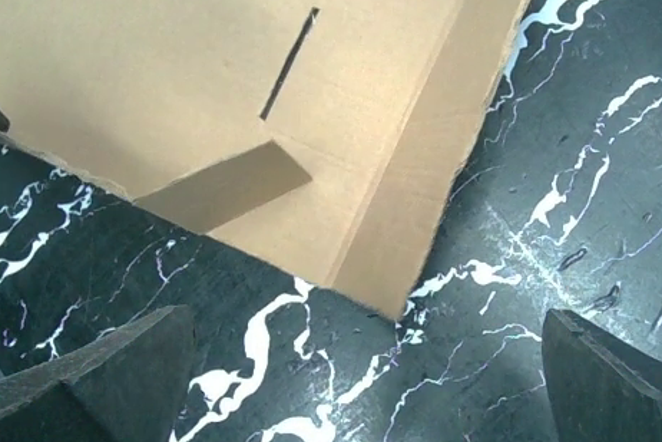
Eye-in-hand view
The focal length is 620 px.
Is the arm lined up on the box seen at column 235, row 52, give or take 2 in? (Y/N) Answer: N.
Ignoring left-right and up-down, how far ahead of the fingers along the approach axis is the box seen at column 235, row 52 in inches? Answer: 7.3 in.
